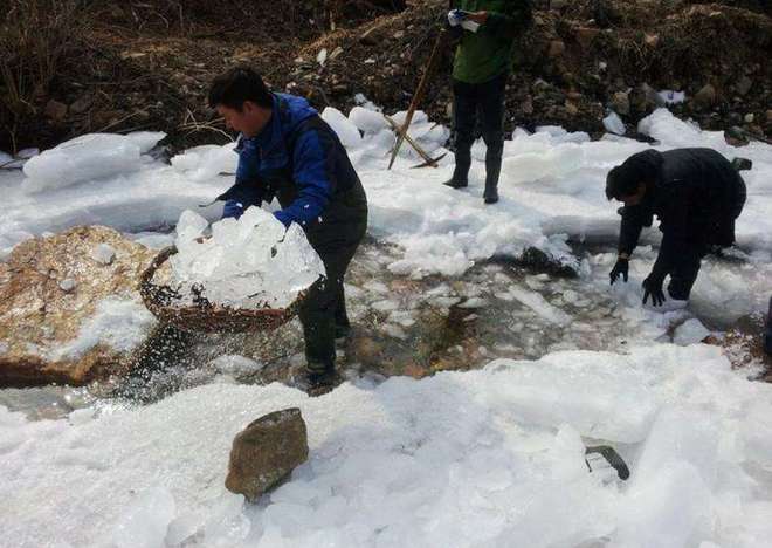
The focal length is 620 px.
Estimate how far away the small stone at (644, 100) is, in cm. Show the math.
Opposite edges: (643, 83), (643, 113)
Physical span ~ 31.4 cm
Apparent span = 113 - 83 = 30 px
Distance from the camera = focal length * physical span / apparent span = 620 * 31.4 / 30 = 648.9 cm
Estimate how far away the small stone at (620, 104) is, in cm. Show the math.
Opposite edges: (621, 90), (621, 115)
Physical span ~ 24.8 cm
Apparent span = 115 - 90 = 25 px
Distance from the camera = focal length * physical span / apparent span = 620 * 24.8 / 25 = 615.0 cm
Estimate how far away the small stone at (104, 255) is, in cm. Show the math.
Opposite edges: (91, 254), (115, 254)
Physical span ~ 14.4 cm
Apparent span = 115 - 91 = 24 px
Distance from the camera = focal length * physical span / apparent span = 620 * 14.4 / 24 = 372.0 cm
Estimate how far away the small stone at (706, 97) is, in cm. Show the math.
Opposite edges: (707, 84), (707, 107)
Physical span ~ 24.2 cm
Apparent span = 107 - 84 = 23 px
Distance from the camera = focal length * physical span / apparent span = 620 * 24.2 / 23 = 652.3 cm
